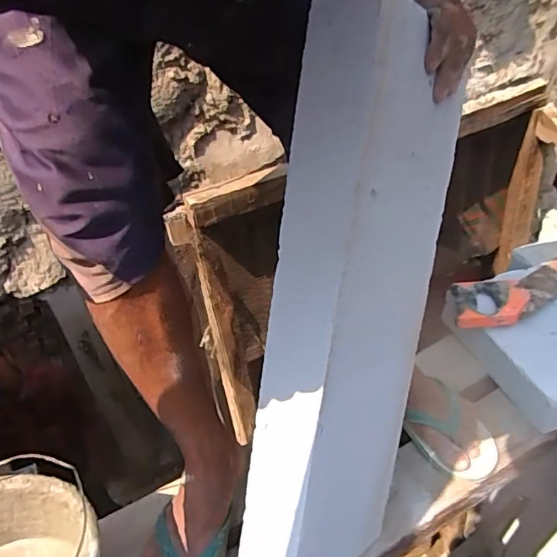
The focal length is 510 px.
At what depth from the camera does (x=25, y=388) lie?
2113 mm

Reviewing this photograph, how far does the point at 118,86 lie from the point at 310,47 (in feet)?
0.592

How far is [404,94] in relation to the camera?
460 millimetres

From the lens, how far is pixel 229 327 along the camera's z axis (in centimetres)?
112.9

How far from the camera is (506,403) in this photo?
2.719 ft

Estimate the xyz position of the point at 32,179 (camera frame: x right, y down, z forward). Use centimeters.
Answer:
(-22.5, -9.1, 47.9)

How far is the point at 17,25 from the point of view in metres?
0.439

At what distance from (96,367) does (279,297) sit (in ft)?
6.736

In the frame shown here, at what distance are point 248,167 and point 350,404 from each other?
61.3cm

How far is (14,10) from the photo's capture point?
0.436m

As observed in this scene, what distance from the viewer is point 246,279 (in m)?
1.075

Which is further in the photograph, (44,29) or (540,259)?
(540,259)

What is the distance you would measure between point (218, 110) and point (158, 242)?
0.435m

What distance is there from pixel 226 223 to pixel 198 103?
227 millimetres

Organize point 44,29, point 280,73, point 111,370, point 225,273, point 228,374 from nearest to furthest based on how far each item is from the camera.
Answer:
point 44,29 → point 280,73 → point 225,273 → point 228,374 → point 111,370

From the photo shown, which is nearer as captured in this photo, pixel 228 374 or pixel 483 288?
pixel 483 288

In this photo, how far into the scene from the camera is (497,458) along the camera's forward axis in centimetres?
73.0

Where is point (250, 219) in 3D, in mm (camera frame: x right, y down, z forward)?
(-55, -116, 1013)

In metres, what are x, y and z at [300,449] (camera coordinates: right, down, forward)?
(0.021, 0.165, 0.484)

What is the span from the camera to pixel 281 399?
0.496 meters

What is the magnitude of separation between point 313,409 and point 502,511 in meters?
2.060

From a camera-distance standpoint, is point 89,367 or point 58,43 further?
point 89,367

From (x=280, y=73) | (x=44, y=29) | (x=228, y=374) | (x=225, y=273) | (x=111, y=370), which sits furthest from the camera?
(x=111, y=370)
